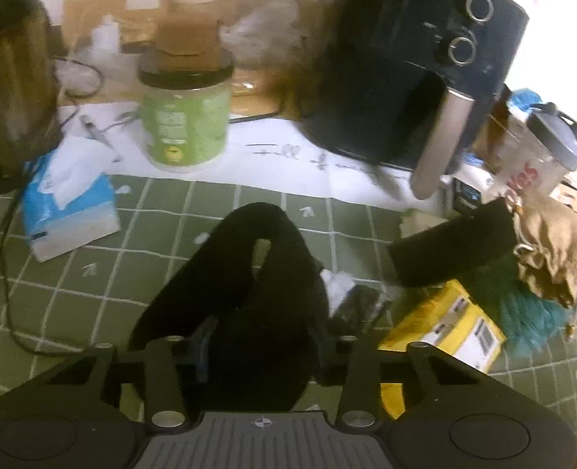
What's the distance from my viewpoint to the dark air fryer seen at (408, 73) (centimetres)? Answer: About 29.3 centimetres.
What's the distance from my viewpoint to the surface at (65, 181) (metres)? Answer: About 0.249 metres.
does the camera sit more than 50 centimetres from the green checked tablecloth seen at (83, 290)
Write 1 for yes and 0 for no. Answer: 0
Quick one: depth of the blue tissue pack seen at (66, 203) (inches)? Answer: About 9.3 inches.
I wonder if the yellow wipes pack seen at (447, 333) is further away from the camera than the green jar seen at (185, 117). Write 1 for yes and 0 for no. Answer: 0
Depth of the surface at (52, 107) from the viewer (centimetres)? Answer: About 28.5 centimetres.
